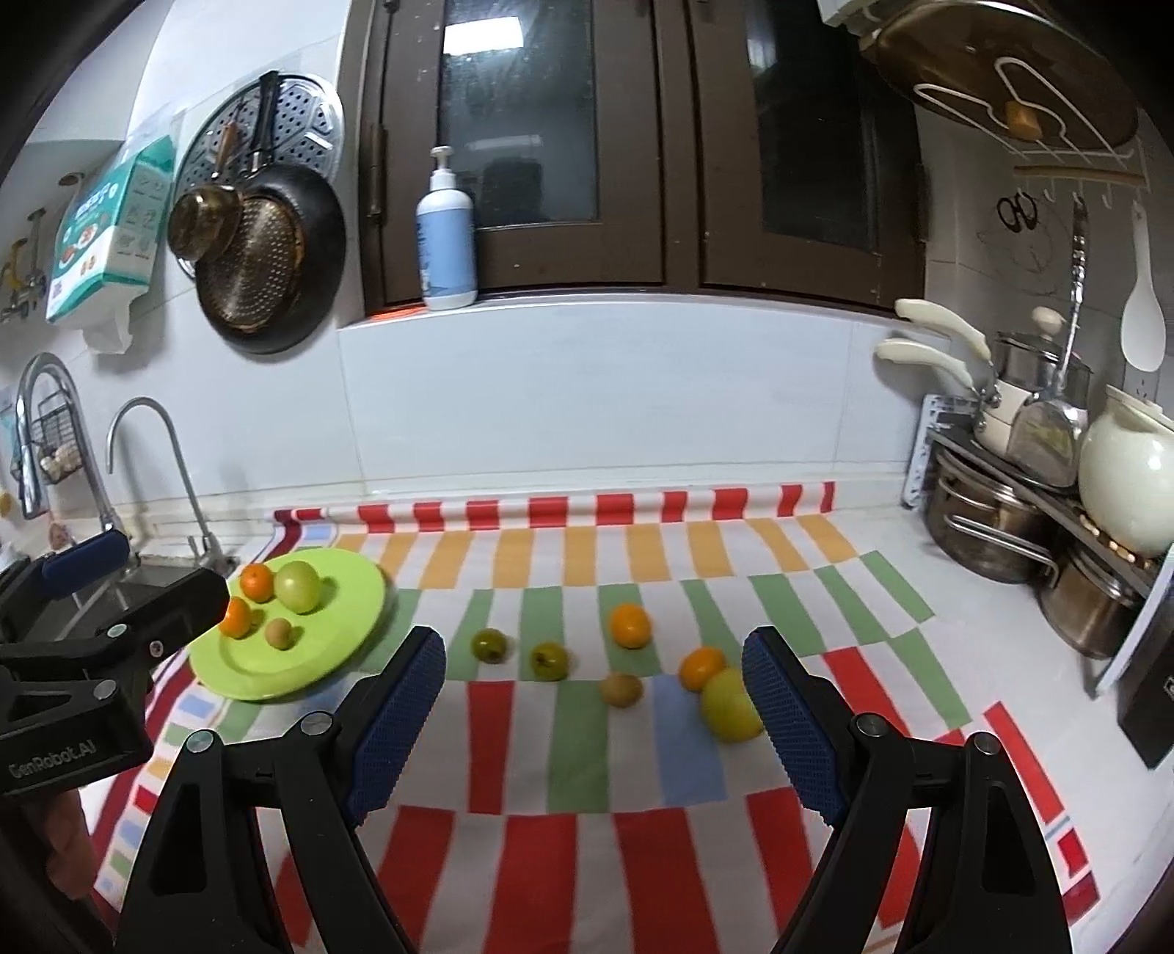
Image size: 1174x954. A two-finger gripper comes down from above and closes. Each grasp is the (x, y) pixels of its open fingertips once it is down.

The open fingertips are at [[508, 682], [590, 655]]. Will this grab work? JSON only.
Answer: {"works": true}

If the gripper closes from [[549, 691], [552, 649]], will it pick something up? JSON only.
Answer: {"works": true}

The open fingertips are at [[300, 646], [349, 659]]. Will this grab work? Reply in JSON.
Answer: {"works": false, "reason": "misses"}

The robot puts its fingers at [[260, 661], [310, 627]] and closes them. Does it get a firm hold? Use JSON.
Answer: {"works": true}

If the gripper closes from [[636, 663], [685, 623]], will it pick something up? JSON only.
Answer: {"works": false, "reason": "slips"}

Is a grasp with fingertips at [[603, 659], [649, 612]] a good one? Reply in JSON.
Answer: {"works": true}

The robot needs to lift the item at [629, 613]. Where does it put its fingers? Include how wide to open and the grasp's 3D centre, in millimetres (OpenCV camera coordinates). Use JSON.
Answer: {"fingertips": [[601, 655], [655, 617]], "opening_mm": 61, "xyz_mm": [28, 103, 349]}

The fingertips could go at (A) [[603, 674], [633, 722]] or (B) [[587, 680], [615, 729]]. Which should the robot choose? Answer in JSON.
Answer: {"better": "A", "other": "slips"}

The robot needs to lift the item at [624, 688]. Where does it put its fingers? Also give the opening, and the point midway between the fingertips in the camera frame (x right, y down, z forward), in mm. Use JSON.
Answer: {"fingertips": [[621, 731], [621, 667]], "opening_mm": 58, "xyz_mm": [19, 134, 294]}

